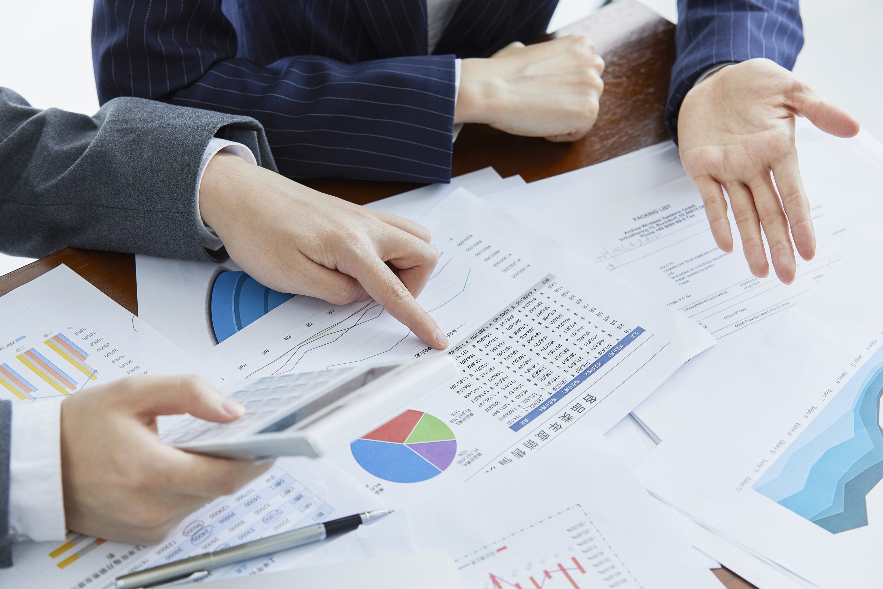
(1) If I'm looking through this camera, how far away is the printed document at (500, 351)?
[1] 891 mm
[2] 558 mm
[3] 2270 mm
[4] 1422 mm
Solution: [2]
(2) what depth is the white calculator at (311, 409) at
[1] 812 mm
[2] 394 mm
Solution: [2]
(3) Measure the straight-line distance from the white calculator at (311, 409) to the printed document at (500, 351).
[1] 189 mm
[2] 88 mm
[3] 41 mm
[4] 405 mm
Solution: [1]
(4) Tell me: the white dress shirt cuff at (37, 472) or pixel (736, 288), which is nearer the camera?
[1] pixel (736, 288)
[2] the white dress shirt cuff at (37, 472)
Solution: [2]
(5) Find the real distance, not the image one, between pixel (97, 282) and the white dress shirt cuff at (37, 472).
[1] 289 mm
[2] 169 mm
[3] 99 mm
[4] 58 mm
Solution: [2]
